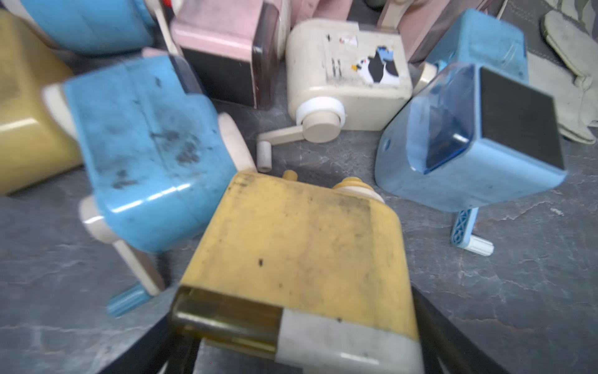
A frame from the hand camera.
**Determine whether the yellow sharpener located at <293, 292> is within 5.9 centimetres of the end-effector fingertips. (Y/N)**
Y

